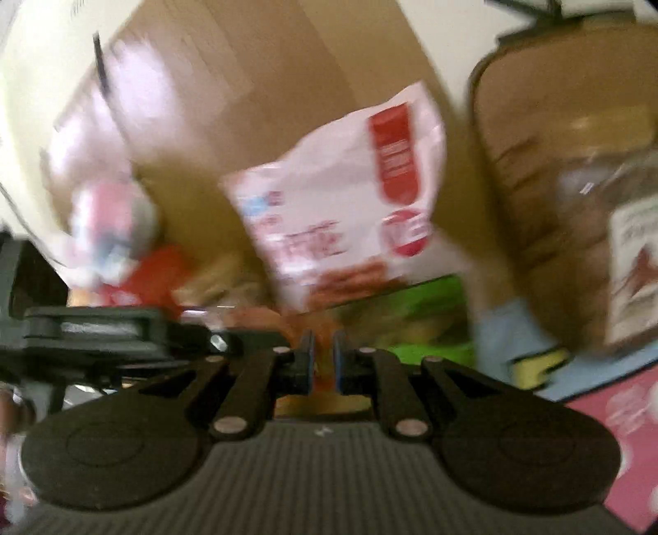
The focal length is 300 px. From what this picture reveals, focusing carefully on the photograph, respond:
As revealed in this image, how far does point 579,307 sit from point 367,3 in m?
0.320

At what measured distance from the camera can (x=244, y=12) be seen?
0.241 meters

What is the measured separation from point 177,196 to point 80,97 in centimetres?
29.4

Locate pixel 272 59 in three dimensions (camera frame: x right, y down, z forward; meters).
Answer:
(-0.050, -0.212, 0.266)

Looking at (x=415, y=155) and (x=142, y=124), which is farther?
(x=142, y=124)

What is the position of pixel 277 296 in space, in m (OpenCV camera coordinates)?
(-0.048, 0.036, 0.338)

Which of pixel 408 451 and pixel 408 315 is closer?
pixel 408 451

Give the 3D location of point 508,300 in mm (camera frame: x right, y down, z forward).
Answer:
(195, 38, 274)

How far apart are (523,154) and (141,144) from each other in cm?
47.1

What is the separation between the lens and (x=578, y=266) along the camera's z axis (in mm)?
159

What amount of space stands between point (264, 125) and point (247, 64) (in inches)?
2.91

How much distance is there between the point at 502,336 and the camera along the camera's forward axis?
0.235 m

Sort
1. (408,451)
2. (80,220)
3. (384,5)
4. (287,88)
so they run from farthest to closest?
1. (80,220)
2. (287,88)
3. (384,5)
4. (408,451)

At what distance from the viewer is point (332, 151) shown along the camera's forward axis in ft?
0.890

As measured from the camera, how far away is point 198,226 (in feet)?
1.305

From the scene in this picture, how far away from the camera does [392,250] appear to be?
250 mm

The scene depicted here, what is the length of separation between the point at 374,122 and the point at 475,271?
0.594ft

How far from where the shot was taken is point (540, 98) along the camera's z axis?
19.8 cm

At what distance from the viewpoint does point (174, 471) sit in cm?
4.2

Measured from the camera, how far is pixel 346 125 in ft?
0.883

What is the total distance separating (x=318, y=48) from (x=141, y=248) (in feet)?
1.071

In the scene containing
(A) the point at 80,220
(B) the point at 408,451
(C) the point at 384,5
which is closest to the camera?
(B) the point at 408,451

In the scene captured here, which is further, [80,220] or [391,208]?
[80,220]
